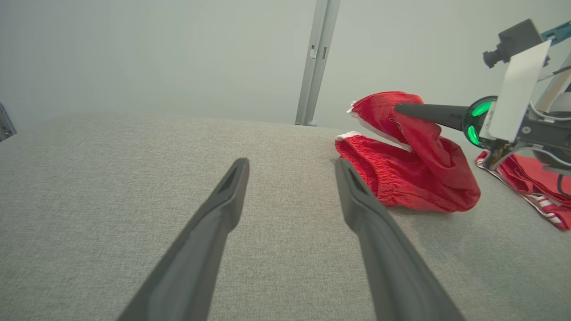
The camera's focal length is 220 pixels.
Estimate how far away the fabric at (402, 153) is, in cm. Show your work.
Physical size: about 19.0 cm
Endpoints: (359, 100), (450, 212)
Size in the image = sqrt((450 - 359)^2 + (212 - 100)^2) = 144 px
Depth = focal length * physical size / size in the image = 220 * 19.0 / 144 = 29.0 cm
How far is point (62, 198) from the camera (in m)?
0.225
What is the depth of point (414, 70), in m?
0.757
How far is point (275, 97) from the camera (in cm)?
75.1
